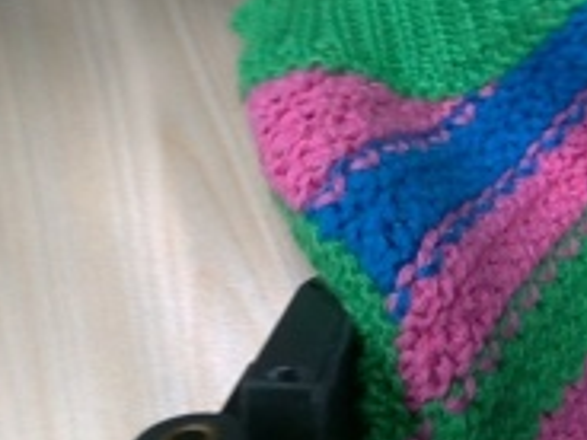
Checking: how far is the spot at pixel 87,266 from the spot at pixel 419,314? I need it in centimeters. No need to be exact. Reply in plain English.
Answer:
Close to 13 cm.
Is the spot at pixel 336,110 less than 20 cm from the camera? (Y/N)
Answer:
Y
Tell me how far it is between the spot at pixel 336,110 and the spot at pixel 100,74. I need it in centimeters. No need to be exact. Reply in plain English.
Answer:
Around 14 cm, point to point.
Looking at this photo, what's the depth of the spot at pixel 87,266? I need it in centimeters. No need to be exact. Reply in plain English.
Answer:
The camera is 19 cm from the spot at pixel 87,266.
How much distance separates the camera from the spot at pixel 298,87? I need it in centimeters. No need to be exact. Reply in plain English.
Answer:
It's 9 cm away.
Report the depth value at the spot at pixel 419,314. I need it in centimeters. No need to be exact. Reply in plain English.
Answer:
It's 8 cm away.
